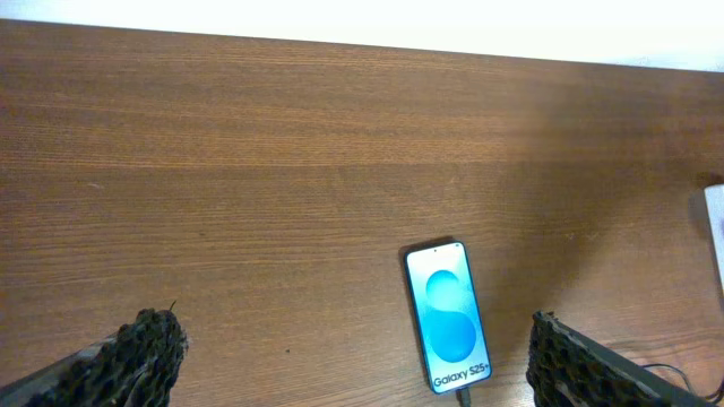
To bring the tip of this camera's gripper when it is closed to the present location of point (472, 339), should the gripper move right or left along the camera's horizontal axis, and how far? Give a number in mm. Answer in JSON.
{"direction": "right", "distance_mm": 125}

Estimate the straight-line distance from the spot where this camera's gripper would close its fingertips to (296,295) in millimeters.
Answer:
302

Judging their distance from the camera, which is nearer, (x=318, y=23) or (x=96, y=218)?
(x=96, y=218)

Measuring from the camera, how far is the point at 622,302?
0.491m

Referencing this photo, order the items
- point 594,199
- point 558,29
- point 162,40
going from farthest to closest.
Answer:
point 594,199
point 558,29
point 162,40

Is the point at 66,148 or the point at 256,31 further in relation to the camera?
the point at 256,31

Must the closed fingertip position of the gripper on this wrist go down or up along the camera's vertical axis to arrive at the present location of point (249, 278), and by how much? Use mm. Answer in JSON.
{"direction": "down", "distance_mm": 42}

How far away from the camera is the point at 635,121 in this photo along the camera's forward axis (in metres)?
0.549

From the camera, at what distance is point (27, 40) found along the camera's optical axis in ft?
1.164

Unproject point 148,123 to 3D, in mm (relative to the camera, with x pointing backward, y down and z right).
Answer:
(-371, -82, -217)

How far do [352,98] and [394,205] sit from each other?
0.135 metres

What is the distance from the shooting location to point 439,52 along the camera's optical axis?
47.6 centimetres

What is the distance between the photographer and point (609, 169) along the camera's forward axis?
1.706ft

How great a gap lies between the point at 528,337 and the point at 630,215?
0.794ft

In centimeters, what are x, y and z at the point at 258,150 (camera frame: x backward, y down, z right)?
(-39.6, -5.7, -11.2)

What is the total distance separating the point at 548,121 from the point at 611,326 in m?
0.286

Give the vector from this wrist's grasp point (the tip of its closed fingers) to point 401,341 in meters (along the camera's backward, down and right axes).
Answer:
(-0.309, 0.118, 0.043)

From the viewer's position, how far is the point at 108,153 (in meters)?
0.358

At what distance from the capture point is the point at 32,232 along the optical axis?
332mm

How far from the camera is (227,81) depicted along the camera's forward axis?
0.399m

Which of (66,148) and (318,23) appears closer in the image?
(66,148)

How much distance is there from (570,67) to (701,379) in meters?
0.474

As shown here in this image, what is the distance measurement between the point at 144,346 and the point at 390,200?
0.358m

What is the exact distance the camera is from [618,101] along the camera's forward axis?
1.790 feet

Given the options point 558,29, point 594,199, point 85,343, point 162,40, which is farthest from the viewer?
point 594,199

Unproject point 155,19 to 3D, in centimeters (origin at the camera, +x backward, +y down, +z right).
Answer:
(-37.3, -18.9, -21.2)

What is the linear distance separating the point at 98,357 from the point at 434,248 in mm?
380
